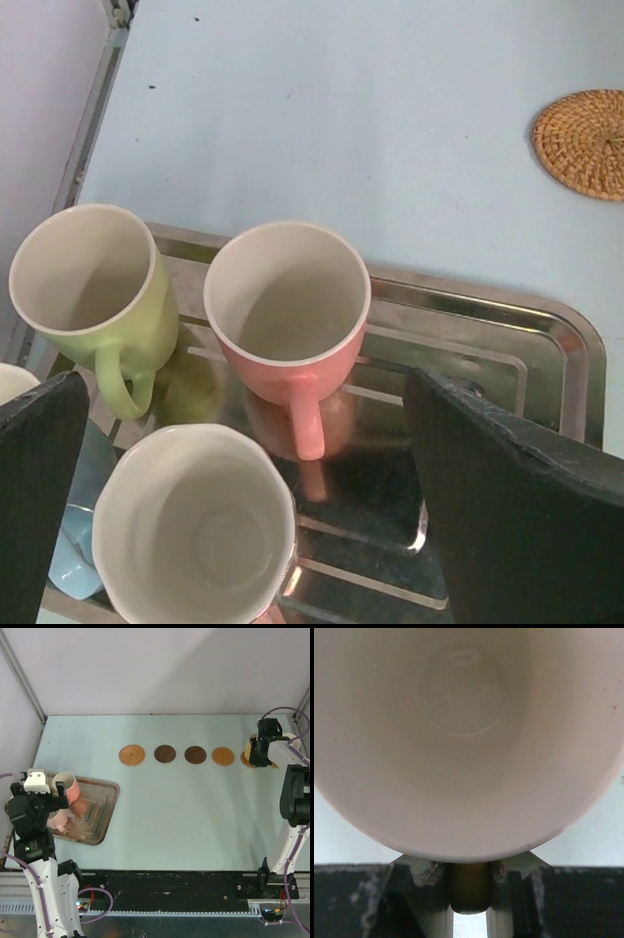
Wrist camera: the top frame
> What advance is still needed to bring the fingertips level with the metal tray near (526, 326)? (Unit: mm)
That'd be 141 mm.
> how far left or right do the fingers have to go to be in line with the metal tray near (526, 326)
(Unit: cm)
It comes to 18.0 cm right.
